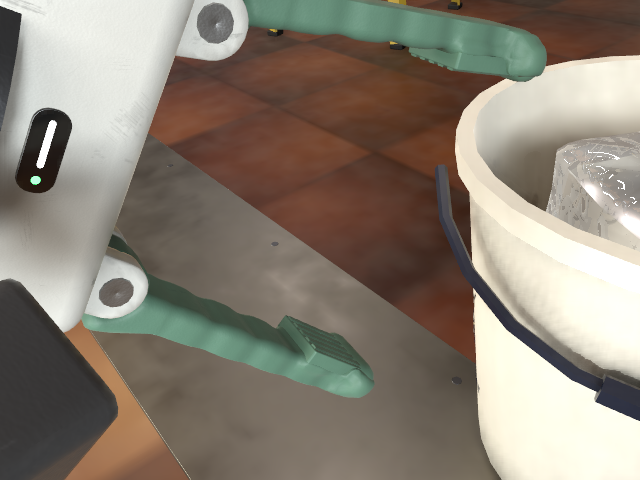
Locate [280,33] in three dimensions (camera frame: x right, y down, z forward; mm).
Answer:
(-101, -528, 1486)

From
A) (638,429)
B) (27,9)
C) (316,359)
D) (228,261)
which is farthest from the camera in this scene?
(228,261)

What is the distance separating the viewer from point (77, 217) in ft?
0.438

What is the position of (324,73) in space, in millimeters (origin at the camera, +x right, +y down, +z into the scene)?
(10, -354, 1234)

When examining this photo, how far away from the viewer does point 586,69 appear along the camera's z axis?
0.432 meters

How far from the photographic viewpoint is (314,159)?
92.0 cm

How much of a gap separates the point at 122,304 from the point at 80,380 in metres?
0.095

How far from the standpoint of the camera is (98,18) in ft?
0.382

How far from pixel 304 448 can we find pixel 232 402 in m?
0.086

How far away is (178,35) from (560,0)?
167.8 cm

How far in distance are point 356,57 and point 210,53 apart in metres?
1.220

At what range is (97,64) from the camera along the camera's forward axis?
0.120 meters

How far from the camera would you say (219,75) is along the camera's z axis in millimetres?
1276

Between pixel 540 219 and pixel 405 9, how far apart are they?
5.61 inches

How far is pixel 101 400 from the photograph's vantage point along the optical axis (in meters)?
0.070

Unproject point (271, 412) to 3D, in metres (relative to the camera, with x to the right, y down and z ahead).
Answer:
(-0.044, 0.156, 0.526)

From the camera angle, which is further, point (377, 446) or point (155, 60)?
point (377, 446)

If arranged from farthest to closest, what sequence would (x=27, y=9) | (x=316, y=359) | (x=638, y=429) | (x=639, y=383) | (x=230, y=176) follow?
(x=230, y=176) > (x=638, y=429) > (x=639, y=383) > (x=316, y=359) > (x=27, y=9)

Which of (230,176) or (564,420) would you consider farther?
(230,176)

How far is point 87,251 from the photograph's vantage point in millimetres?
139

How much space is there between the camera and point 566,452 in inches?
14.17

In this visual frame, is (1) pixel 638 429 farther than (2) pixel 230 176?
No
